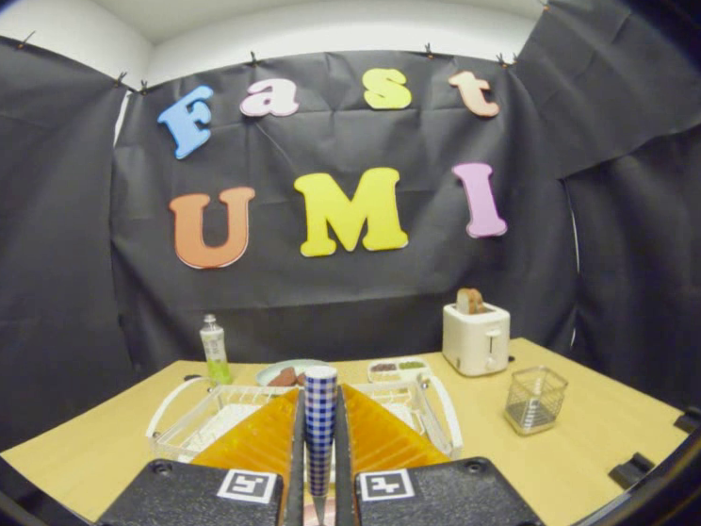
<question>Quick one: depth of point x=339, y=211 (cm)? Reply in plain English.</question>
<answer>Along the camera's viewing axis, point x=339, y=211 is 99.9 cm out.</answer>
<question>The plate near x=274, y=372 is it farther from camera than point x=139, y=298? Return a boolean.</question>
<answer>false</answer>
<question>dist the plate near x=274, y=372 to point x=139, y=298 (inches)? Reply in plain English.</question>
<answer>Going straight from the plate near x=274, y=372 to point x=139, y=298 covers 24.7 in.</answer>
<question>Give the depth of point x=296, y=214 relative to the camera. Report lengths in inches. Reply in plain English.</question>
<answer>The camera is separated from point x=296, y=214 by 39.1 in.</answer>
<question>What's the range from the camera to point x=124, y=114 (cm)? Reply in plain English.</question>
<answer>The depth of point x=124, y=114 is 89.0 cm.</answer>
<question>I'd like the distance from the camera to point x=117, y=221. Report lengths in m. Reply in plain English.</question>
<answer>Looking through the camera, point x=117, y=221 is about 0.896 m away.</answer>
